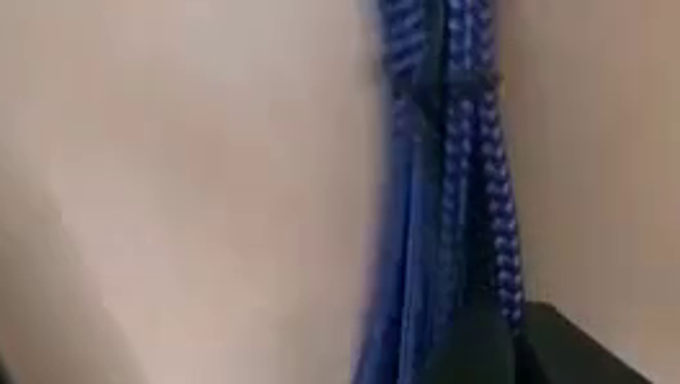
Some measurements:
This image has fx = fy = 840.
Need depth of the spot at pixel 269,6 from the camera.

4.6 in from the camera.

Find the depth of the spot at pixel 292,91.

Somewhere near 4.7 in.

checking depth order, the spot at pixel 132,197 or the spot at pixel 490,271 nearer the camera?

I'd say the spot at pixel 490,271.

